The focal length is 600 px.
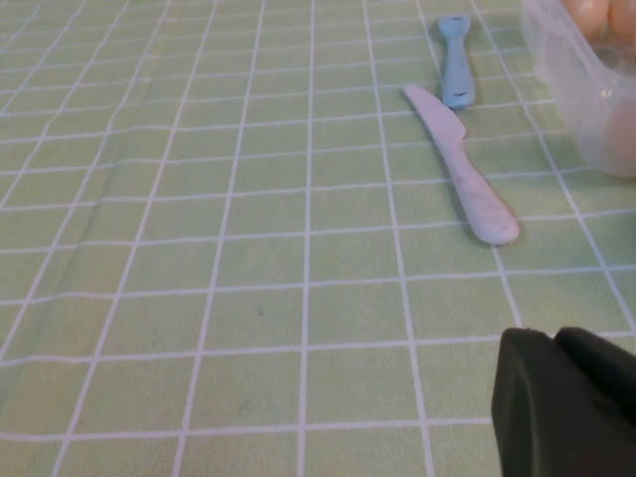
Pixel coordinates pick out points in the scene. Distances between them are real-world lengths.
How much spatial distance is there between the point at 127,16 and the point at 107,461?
1.598ft

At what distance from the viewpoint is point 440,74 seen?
454 millimetres

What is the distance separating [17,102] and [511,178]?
38.4cm

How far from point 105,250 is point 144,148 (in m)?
0.102

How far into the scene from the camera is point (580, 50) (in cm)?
33.2

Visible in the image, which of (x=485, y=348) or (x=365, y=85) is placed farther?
(x=365, y=85)

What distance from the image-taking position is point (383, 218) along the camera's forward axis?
1.103ft

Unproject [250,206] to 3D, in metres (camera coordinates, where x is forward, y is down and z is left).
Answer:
(0.356, -0.023, 0.041)

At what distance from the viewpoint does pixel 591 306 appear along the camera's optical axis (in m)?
0.277

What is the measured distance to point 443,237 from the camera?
32.0 cm

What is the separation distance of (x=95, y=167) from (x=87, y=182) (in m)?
0.016

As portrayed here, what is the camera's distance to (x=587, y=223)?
0.318m

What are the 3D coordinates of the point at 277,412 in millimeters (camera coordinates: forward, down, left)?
(251, 70, 17)

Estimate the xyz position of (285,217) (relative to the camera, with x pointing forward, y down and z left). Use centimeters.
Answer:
(34.5, -1.6, 2.0)

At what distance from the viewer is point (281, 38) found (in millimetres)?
529

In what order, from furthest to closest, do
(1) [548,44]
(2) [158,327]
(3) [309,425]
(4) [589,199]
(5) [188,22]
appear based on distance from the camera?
(5) [188,22]
(1) [548,44]
(4) [589,199]
(2) [158,327]
(3) [309,425]

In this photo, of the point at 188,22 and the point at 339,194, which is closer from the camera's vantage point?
the point at 339,194

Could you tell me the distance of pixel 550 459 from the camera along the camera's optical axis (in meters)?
0.069

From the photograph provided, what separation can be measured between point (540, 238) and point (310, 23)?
1.079 feet

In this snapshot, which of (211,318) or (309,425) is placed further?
(211,318)

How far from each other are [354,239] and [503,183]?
96 mm

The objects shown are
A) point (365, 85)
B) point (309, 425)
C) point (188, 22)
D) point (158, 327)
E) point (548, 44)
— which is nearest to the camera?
point (309, 425)

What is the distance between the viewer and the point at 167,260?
327 mm
